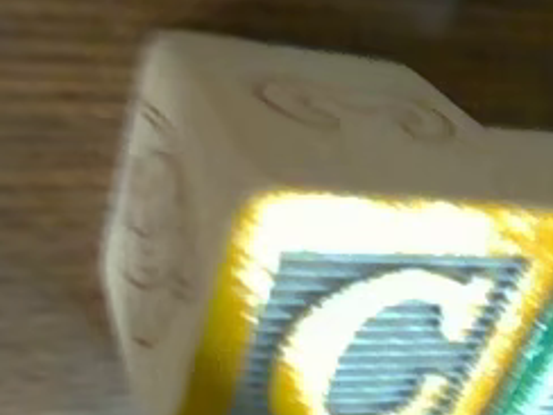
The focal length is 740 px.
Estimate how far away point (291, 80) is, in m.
0.067
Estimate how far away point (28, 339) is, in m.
0.086
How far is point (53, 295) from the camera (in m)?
0.084
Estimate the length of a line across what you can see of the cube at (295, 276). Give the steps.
True size ≈ 4.2 cm
Edges: (105, 249), (536, 311)
Size in pixels = √((536 − 105)² + (311 − 249)²) = 435 px
